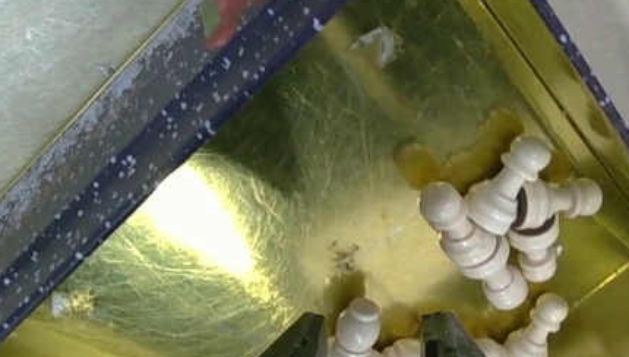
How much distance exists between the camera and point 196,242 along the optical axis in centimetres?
17.0

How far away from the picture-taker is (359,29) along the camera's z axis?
0.147 meters

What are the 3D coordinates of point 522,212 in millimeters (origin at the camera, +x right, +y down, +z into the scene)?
(59, 10, 170)

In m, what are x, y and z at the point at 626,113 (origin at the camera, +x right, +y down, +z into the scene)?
(0.096, -0.020, 0.182)

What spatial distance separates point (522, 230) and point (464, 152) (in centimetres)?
2.9

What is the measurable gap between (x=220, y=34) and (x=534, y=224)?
4.13 inches

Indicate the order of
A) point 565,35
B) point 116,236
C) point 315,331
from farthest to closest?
point 116,236, point 315,331, point 565,35

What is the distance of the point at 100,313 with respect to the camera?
17.7 centimetres

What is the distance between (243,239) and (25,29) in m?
0.069

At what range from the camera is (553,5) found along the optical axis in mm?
158

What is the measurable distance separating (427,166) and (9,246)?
0.100 metres

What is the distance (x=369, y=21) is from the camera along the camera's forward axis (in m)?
0.146

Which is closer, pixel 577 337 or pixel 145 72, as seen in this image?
pixel 145 72

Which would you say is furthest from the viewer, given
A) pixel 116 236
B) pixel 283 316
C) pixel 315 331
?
pixel 283 316

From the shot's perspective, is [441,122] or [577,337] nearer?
[441,122]

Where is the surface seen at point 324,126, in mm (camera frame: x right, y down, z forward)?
(3, -13, 159)

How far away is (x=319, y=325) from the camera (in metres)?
0.133

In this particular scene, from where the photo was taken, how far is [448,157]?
17.2cm

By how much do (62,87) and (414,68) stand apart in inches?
3.11

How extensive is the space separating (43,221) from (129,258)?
5.0cm

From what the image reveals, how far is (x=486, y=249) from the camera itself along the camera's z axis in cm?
17.1

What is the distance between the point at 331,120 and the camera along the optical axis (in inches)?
6.24
